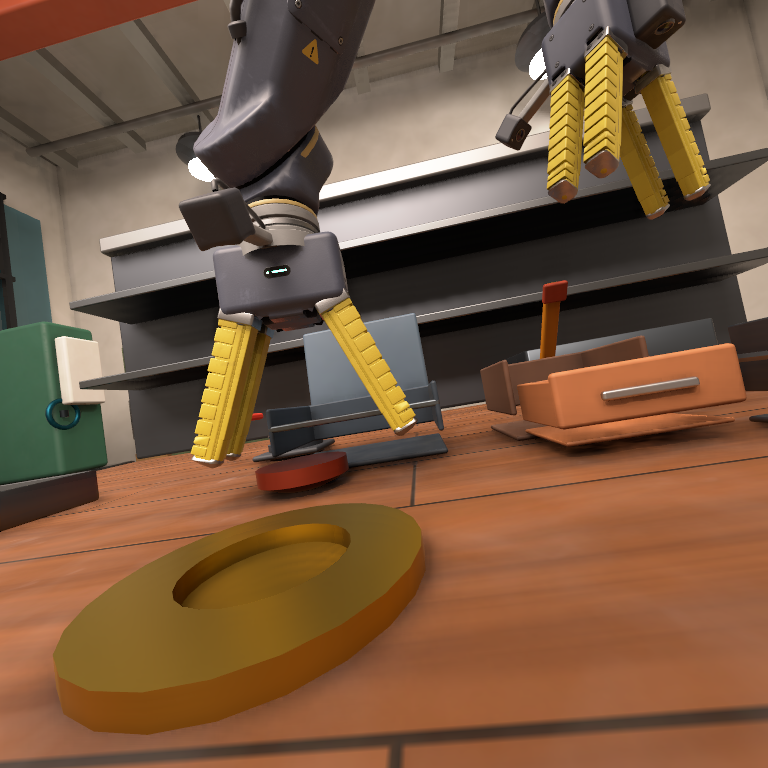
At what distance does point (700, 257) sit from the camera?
1.054 metres

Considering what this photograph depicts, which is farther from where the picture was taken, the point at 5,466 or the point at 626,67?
the point at 5,466

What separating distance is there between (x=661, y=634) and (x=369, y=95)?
4.305m

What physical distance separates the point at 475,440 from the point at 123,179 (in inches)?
188.69

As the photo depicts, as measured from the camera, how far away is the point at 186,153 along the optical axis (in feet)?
9.473

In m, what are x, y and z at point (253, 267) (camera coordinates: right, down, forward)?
(-0.092, -0.082, 0.236)

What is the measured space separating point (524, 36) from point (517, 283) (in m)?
2.623

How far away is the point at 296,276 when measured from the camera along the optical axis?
23.6cm

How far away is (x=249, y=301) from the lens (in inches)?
9.24

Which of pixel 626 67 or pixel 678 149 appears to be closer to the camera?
pixel 626 67

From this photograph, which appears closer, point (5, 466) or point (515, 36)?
point (5, 466)

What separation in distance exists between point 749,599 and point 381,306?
1.131 metres

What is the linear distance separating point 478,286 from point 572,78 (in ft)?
2.856

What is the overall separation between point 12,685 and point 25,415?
8.747 feet

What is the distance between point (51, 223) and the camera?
346.0 cm

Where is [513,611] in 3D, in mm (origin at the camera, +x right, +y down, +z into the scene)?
(32, 56, 83)

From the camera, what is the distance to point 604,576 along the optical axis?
0.090 meters

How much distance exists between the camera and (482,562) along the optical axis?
108mm

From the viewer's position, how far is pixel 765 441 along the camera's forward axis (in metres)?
0.182

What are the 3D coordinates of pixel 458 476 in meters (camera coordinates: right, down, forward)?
(0.049, 0.060, 0.219)

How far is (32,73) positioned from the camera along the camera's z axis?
2.711 metres

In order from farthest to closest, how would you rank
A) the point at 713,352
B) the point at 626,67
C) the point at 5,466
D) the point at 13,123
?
the point at 13,123
the point at 5,466
the point at 626,67
the point at 713,352

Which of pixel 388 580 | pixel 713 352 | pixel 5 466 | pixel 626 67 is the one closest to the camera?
pixel 388 580
